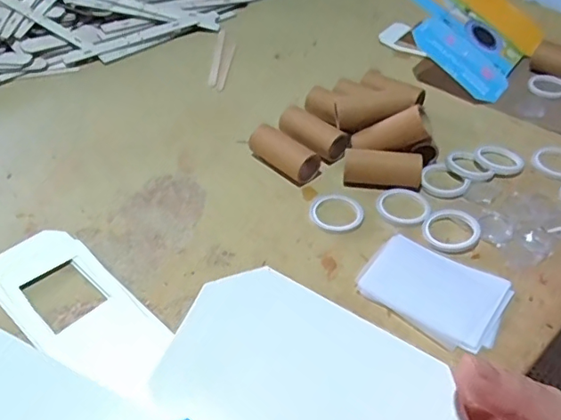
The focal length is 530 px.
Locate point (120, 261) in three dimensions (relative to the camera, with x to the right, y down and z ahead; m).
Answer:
(-0.135, 0.043, 0.444)

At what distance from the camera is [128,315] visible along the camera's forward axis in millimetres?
396

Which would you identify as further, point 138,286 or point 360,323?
point 138,286

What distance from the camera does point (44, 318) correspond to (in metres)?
0.398

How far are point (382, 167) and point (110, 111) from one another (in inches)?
12.63

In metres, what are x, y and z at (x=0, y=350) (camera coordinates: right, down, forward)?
(-0.110, 0.055, 0.207)

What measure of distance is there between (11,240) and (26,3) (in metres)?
0.412

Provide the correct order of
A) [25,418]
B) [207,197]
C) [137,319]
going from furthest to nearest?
[207,197]
[137,319]
[25,418]

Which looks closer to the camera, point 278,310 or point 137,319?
point 278,310

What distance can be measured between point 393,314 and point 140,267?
209 millimetres

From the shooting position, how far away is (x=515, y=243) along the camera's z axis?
451 millimetres

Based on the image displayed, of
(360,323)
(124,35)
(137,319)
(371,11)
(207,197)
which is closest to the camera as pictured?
(360,323)

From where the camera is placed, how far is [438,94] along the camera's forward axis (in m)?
0.640

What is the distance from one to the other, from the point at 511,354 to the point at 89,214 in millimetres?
369

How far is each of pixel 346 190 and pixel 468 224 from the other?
0.115 meters

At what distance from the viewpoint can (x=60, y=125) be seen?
0.584 meters

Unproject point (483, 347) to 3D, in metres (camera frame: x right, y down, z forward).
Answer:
(0.146, 0.098, 0.377)

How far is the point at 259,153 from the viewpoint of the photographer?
21.04 inches

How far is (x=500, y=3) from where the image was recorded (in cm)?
71.7

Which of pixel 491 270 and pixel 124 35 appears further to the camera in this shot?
pixel 124 35

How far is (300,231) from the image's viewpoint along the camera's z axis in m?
0.468

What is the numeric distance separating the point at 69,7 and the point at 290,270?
530 millimetres

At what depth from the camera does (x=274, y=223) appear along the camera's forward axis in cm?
47.7
